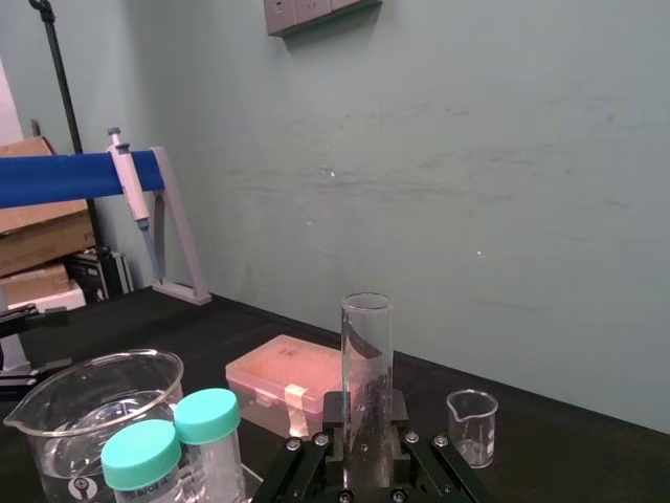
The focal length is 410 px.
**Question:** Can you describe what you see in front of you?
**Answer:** I see a black work surface against a pale green wall, with beakers, a clear cylinder between my gripper's jaws, two tubes with teal caps, a pinkish plastic box, and a pipette hanging on a stand with cardboard boxes behind it.

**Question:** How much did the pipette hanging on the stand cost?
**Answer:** I can't tell the pipette's price from a photo.

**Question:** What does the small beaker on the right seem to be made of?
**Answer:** Clear glass, by the look of it.

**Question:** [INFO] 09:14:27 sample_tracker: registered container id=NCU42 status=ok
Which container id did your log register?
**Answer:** NCU42

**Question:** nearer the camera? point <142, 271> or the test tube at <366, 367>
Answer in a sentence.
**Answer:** Looking at point <142, 271> and the test tube at <366, 367>, what sits nearer the lens is the test tube at <366, 367>.

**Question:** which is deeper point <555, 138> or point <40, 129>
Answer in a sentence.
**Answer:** Looking at point <555, 138> and point <40, 129>, the one further back is point <40, 129>.

